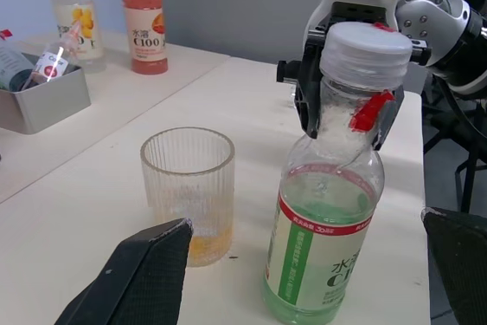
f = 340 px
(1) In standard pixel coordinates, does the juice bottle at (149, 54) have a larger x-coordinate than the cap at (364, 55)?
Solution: no
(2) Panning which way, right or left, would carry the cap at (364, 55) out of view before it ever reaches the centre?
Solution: left
